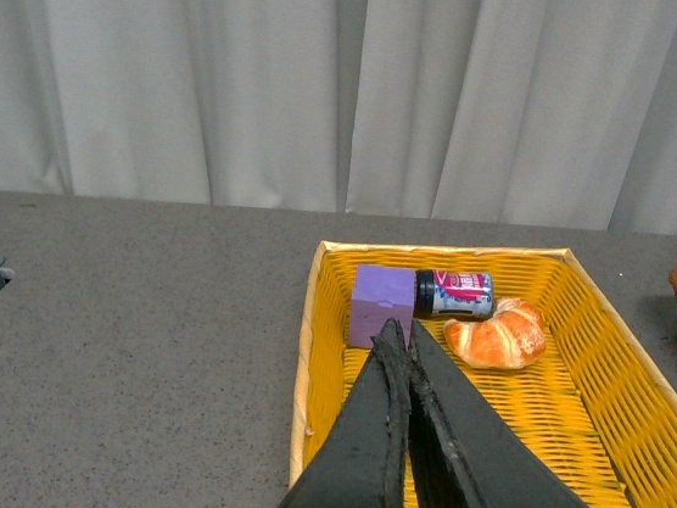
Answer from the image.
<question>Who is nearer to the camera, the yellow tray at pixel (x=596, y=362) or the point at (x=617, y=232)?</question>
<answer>The yellow tray at pixel (x=596, y=362).</answer>
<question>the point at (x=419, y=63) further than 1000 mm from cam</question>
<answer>No.</answer>
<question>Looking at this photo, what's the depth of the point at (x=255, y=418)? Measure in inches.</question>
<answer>15.8 in.</answer>
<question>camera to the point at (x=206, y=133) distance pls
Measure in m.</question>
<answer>0.675 m.</answer>
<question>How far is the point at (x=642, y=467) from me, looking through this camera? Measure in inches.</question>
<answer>14.0 in.</answer>
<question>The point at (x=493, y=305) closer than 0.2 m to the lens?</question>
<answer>No.</answer>
